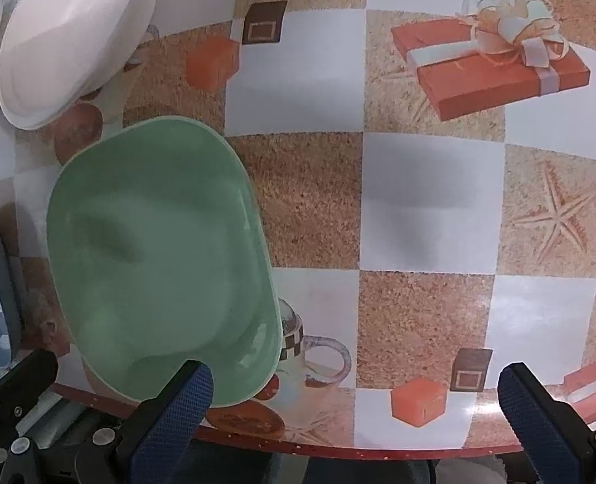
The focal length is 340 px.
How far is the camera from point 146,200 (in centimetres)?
18.6

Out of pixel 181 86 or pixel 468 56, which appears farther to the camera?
pixel 181 86

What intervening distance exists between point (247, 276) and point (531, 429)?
145 millimetres

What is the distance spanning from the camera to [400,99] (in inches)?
5.79

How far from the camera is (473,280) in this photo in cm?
15.3

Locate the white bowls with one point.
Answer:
(77,18)

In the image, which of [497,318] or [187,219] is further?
[187,219]

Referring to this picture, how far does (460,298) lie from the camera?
0.512 ft

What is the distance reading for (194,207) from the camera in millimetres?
180

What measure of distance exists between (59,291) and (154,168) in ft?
0.35

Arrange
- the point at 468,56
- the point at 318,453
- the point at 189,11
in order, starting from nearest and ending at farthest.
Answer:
1. the point at 468,56
2. the point at 189,11
3. the point at 318,453

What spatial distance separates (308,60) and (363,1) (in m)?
0.04

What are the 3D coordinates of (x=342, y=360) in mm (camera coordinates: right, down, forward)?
(23, 65, 179)

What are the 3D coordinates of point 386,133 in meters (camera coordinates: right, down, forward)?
(0.040, -0.051, 0.152)

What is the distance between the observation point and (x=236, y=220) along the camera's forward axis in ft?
0.57

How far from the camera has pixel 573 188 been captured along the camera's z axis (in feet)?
0.43

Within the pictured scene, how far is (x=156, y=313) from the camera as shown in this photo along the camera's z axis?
199 mm

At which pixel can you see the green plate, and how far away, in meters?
(161, 258), 0.193 meters

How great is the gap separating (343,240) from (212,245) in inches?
2.77
